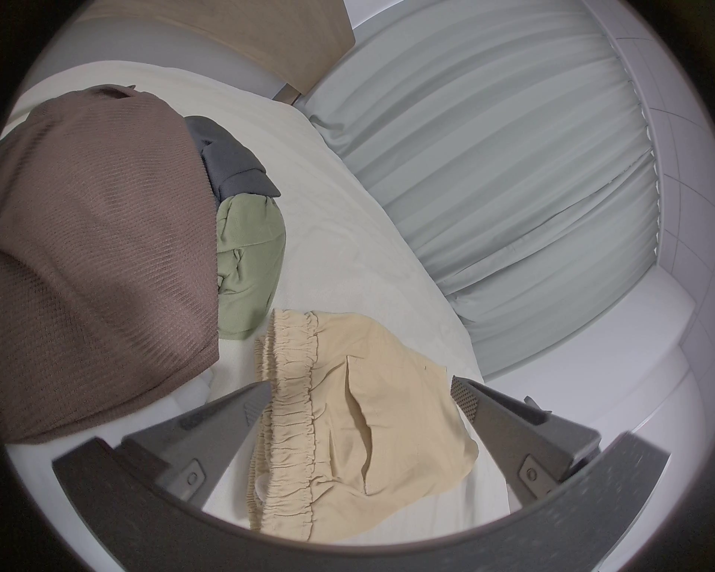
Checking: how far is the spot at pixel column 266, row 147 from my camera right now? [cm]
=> It's roughly 30.7 centimetres from the lens.
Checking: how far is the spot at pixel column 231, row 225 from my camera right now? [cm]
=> It's roughly 13.0 centimetres from the lens.
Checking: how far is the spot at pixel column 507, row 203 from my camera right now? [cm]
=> It's roughly 89.1 centimetres from the lens.
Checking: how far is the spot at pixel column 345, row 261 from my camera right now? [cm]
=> It's roughly 33.5 centimetres from the lens.
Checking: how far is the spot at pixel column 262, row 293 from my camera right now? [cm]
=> It's roughly 15.1 centimetres from the lens.
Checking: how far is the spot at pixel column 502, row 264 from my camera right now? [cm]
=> It's roughly 106.2 centimetres from the lens.
